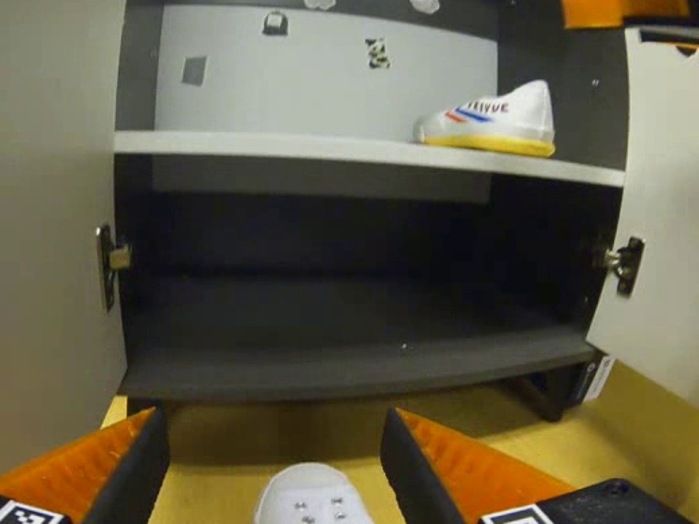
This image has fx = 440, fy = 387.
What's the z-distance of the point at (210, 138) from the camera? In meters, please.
0.25 m or so.
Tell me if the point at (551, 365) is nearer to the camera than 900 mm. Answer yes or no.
yes
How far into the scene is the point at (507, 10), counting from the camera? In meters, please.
The depth is 0.49 m.
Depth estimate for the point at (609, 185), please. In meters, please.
It's about 0.37 m away.
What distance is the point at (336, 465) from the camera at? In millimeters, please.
Maybe 361 mm.
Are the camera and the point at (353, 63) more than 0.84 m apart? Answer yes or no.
no
